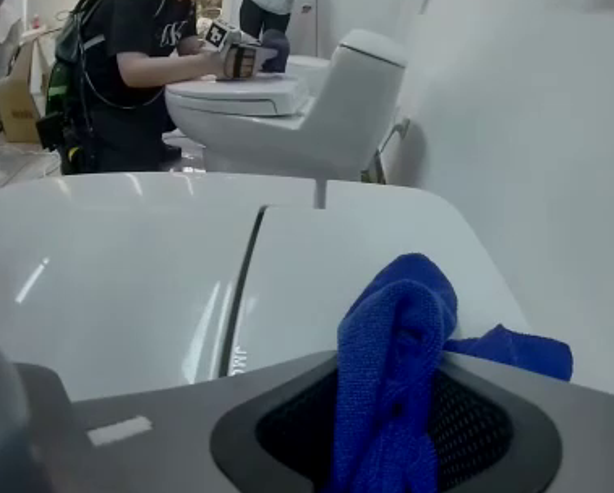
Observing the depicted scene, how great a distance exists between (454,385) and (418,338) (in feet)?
0.072

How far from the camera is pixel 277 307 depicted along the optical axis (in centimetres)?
15.0

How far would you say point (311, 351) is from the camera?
0.431 ft

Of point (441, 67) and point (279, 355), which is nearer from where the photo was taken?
point (279, 355)

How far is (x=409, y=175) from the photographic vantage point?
2.584ft

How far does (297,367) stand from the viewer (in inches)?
3.62

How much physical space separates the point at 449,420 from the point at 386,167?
119.3 centimetres

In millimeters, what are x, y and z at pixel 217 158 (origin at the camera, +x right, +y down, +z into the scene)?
(-322, -298, 853)

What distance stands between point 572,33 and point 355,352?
456 millimetres

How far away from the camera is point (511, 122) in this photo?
27.8cm

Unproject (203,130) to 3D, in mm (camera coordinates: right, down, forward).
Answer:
(-338, -346, 736)

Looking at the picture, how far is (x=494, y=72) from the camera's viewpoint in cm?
31.4

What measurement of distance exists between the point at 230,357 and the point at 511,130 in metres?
0.466

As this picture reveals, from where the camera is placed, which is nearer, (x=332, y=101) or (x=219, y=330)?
(x=219, y=330)

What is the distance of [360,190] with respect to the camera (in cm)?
23.6

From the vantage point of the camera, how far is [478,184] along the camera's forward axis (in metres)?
0.371

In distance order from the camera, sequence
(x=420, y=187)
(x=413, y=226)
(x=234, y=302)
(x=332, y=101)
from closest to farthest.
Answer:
(x=234, y=302) → (x=413, y=226) → (x=332, y=101) → (x=420, y=187)

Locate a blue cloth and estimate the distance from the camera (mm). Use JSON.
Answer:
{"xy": [394, 308], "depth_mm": 89}
